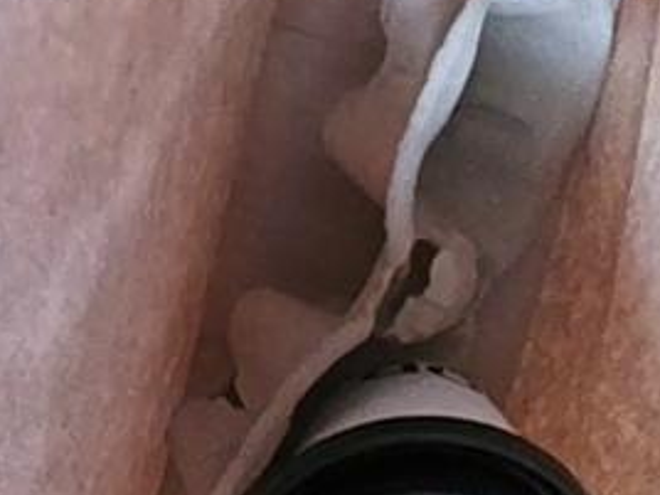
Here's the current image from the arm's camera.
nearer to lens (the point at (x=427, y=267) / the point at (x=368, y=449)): The point at (x=368, y=449).
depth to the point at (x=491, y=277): 0.27 metres.
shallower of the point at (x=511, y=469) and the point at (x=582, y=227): The point at (x=511, y=469).
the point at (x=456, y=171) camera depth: 0.27 metres.
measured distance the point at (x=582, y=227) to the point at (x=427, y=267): 0.06 metres.
